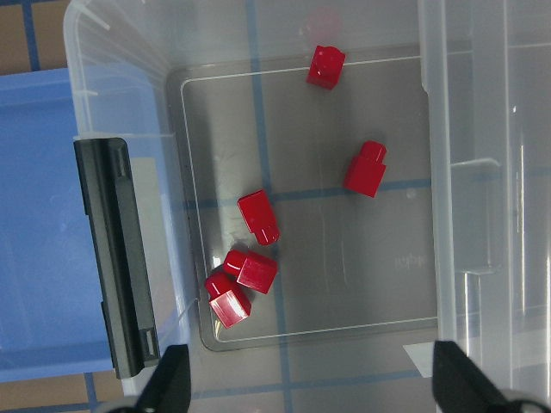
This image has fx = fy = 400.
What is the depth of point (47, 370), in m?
0.46
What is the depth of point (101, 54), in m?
0.30
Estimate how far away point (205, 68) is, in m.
0.43
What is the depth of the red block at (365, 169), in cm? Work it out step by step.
Physical span ≈ 5.6 cm
Edges: (358, 191), (376, 142)
Apparent span = √((376 − 358)² + (191 − 142)²) = 52 px
Depth = focal length × physical span ÷ apparent span = 400 × 5.6 ÷ 52 = 43.1 cm
